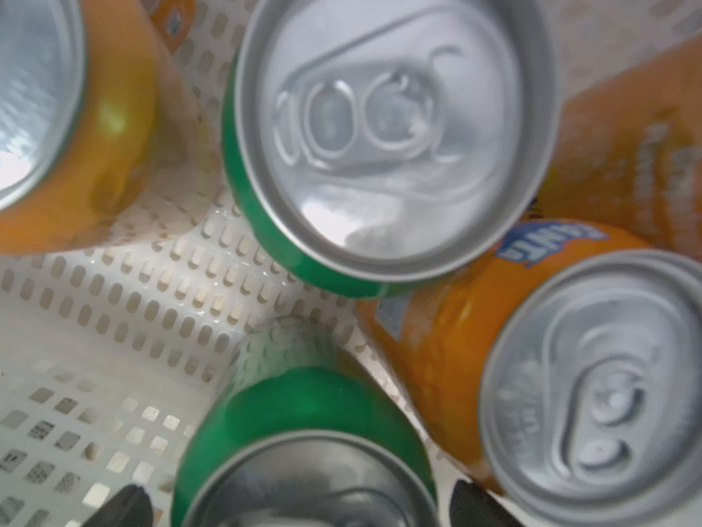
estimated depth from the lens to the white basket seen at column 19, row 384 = 6 inches
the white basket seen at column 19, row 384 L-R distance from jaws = 5 inches left
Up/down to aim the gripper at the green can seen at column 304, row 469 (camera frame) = up
